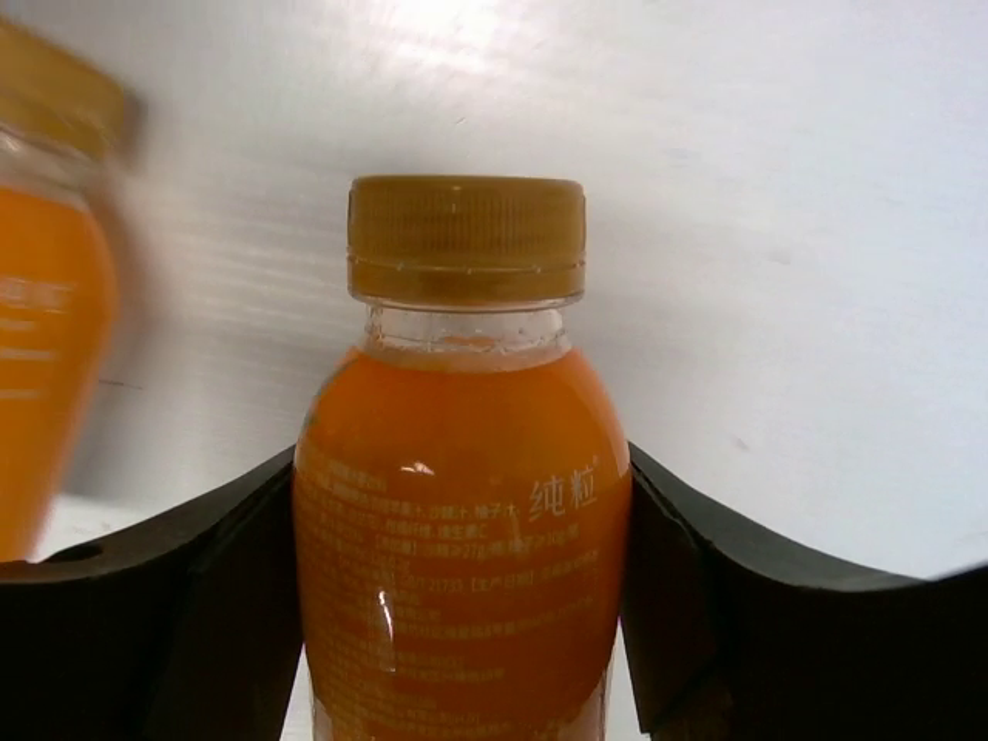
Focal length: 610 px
The range from the camera to the orange bottle at [463, 510] is 9 cm.
